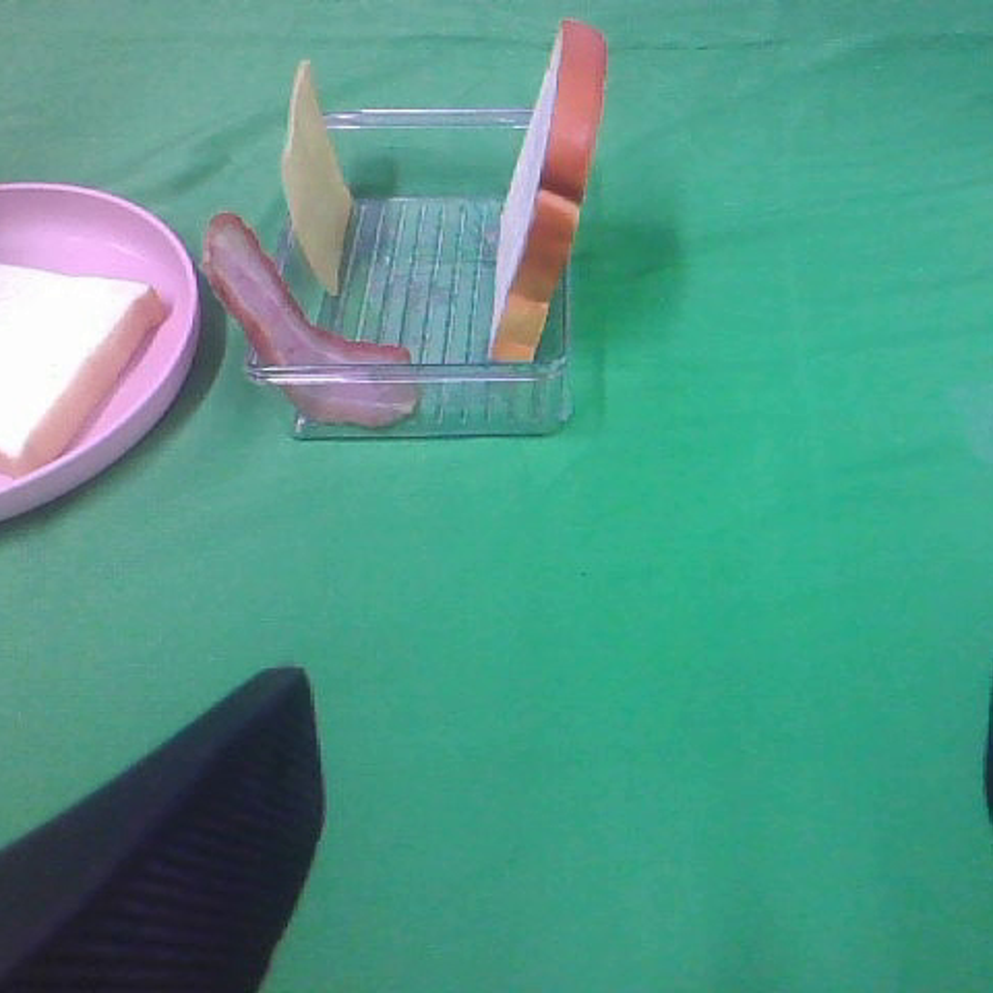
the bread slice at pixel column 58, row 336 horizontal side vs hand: Left
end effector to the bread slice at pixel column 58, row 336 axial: 35.0cm
